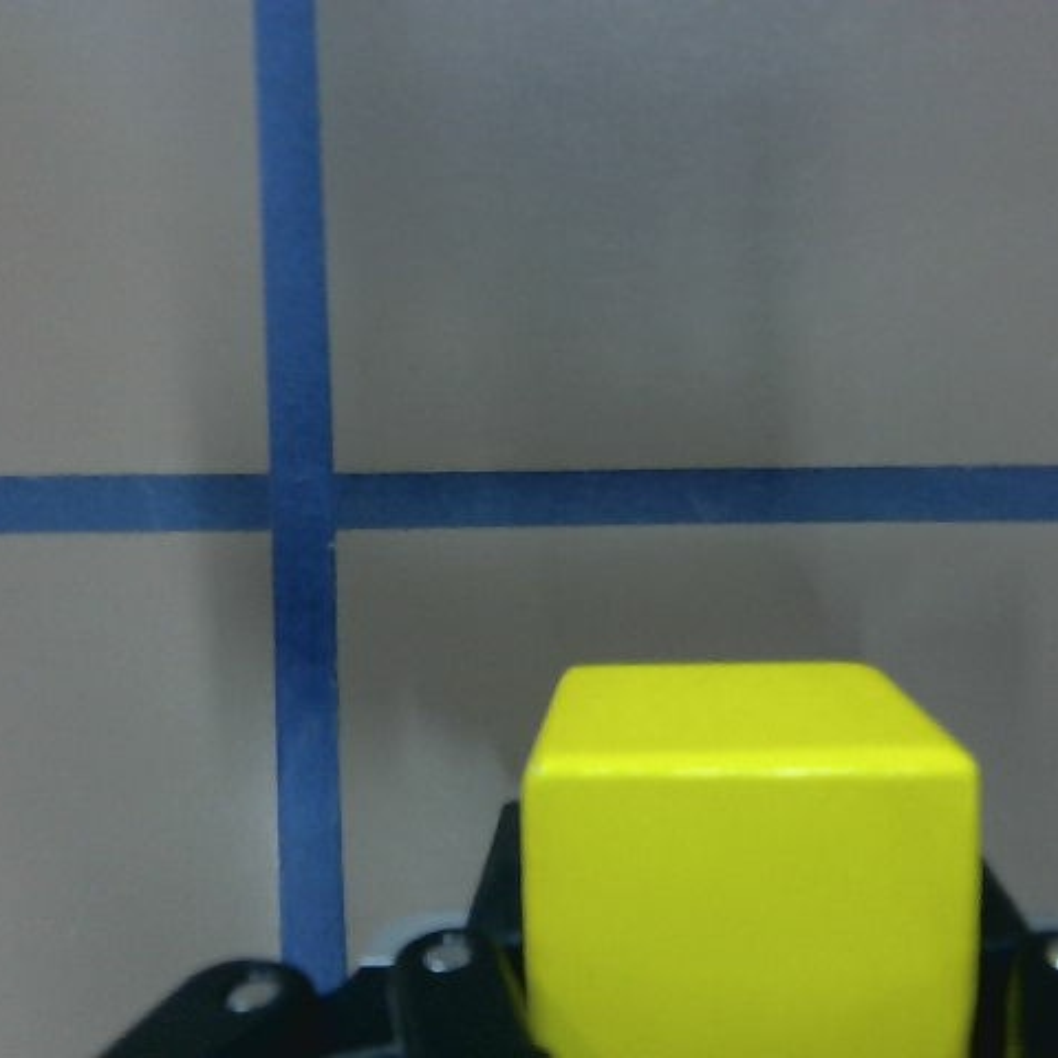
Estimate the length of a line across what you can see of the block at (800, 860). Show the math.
True size: about 5.4 cm
Endpoints: (523, 860), (977, 860)
Size in pixels = 977 - 523 = 454 px
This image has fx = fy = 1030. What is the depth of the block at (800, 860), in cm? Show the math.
Distance = focal length * true size / size in pixels = 1030 * 5.4 / 454 = 12.3 cm
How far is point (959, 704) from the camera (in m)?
0.192
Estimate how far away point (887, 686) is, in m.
0.155
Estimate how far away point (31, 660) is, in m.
0.183
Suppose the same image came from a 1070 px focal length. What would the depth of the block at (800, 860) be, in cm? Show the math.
Distance = focal length * true size / size in pixels = 1070 * 5.4 / 454 = 12.7 cm
